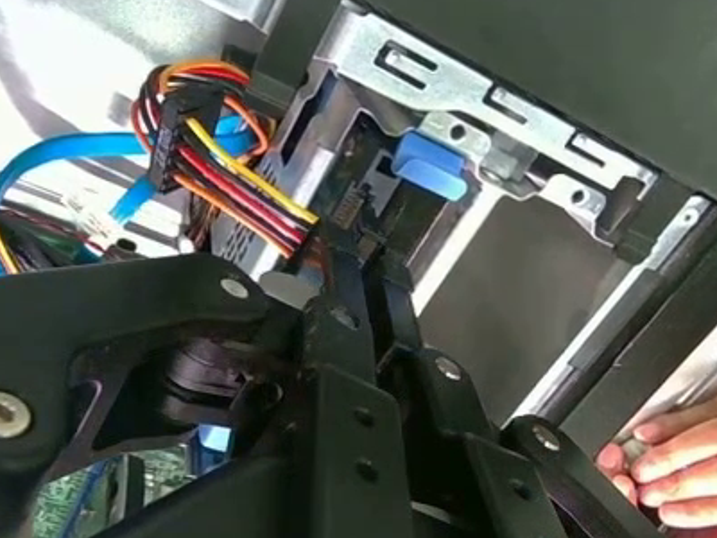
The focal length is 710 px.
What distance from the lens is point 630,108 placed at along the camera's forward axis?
0.496 feet

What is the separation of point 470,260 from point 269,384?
184 mm

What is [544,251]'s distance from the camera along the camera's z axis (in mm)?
242

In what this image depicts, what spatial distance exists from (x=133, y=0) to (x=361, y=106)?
0.161 metres

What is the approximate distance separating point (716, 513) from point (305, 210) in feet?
1.217

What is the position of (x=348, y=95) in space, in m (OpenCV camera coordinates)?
(-0.003, -0.042, 0.178)

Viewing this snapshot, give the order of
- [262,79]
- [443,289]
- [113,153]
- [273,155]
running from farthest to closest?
[443,289], [273,155], [113,153], [262,79]

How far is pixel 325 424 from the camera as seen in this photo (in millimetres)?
88

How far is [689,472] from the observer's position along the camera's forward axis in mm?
427

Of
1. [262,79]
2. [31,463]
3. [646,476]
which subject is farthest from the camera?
[646,476]

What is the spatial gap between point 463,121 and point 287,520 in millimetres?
108

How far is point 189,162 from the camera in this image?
163 millimetres

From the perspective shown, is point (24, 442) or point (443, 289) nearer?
point (24, 442)

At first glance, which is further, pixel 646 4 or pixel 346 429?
pixel 646 4

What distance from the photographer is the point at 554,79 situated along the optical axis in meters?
0.145

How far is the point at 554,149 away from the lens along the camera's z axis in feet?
0.518

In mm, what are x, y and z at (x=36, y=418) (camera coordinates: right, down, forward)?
(-33, 15, 70)

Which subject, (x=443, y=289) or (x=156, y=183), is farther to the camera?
(x=443, y=289)

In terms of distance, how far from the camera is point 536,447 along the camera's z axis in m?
0.122

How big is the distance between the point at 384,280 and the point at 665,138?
0.217 feet

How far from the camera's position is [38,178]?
307 mm

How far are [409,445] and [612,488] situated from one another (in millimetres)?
34

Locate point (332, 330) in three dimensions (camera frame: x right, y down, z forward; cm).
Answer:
(-0.5, 1.1, 12.3)
